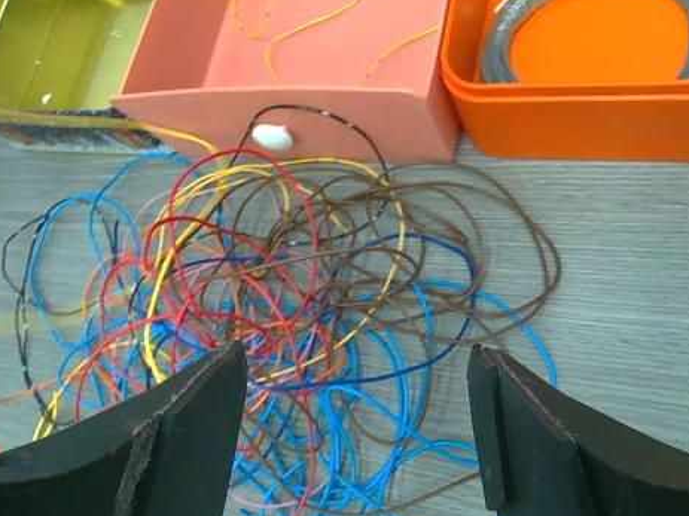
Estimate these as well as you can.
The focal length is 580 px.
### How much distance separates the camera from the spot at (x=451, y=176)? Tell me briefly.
30.3 centimetres or so.

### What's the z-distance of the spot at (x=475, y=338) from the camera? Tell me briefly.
It's about 27.1 centimetres away.

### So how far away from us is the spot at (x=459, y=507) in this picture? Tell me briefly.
Estimated at 24.9 centimetres.

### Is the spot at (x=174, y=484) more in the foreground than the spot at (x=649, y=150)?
Yes.

